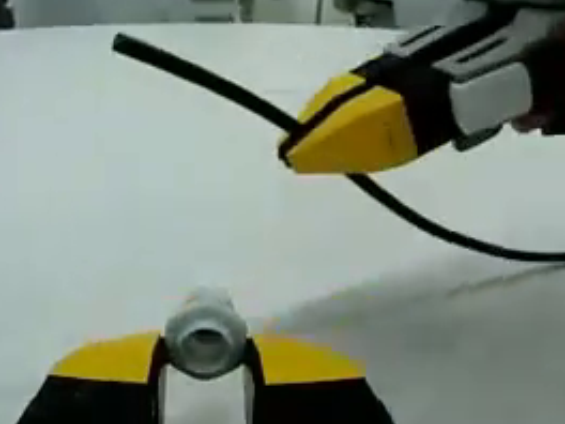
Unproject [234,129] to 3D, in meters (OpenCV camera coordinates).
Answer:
(-0.045, -0.078, 0.423)

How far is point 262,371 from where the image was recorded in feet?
0.33

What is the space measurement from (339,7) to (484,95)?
3443 millimetres

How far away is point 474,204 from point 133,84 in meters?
0.41

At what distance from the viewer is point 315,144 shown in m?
0.17

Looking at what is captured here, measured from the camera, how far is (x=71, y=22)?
3.048 ft

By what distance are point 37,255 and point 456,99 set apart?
0.21 meters

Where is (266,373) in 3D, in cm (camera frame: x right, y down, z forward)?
(-0.2, 3.6, 9.7)

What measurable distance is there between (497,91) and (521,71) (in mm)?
13

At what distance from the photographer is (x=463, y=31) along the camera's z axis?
0.19m

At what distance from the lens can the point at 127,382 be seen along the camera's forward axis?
0.09 metres

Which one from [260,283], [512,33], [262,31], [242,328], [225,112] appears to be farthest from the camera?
[262,31]

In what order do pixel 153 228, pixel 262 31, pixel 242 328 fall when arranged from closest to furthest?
pixel 242 328 < pixel 153 228 < pixel 262 31

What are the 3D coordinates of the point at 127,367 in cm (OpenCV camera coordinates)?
(-3.2, 3.5, 9.2)

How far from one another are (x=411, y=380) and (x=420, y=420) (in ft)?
0.07

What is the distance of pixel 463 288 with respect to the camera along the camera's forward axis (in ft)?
0.80

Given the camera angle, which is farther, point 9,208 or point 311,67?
point 311,67

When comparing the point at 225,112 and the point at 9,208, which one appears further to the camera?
the point at 225,112

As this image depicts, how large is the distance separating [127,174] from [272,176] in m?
0.11

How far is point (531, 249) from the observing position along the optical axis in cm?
28.6

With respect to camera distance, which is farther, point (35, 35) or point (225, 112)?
point (35, 35)

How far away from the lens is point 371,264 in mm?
257

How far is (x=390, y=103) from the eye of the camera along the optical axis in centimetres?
15.8
